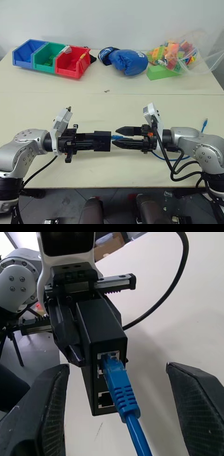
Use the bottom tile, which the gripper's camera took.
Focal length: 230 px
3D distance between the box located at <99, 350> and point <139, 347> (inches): 8
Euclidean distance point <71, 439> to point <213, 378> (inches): 8
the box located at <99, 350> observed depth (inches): 5
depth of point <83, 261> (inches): 7
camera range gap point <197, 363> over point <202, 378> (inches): 7
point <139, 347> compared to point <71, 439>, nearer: point <71, 439>
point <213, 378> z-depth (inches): 3
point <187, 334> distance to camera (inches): 11
